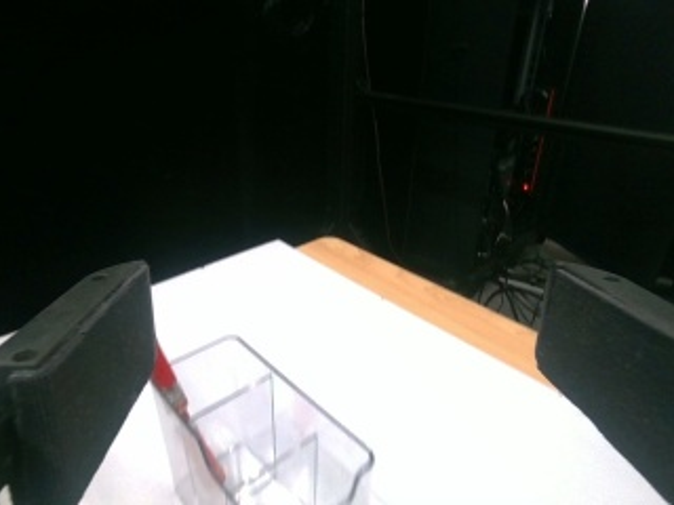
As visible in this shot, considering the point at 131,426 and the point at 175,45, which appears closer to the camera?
the point at 131,426

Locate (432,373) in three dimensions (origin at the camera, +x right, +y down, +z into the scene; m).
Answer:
(0.087, 0.112, 0.432)

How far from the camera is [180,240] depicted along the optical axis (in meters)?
1.22

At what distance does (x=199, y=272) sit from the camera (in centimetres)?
57.9

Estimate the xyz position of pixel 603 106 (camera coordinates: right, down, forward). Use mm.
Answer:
(987, -547, 1795)

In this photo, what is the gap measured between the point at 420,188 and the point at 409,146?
0.16 m

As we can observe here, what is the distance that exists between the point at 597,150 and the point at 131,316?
2049 millimetres

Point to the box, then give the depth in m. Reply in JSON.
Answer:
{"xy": [295, 436], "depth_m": 0.270}

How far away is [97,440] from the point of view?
0.07 m

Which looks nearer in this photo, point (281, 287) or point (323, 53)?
point (281, 287)

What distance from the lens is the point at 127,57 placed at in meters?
1.00

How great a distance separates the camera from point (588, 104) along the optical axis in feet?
6.09

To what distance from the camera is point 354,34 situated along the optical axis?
1.39 m

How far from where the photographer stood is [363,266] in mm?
650

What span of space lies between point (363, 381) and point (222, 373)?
0.16m

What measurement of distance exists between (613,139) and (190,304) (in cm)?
92.8

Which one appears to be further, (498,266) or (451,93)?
(498,266)

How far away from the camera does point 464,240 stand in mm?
1716
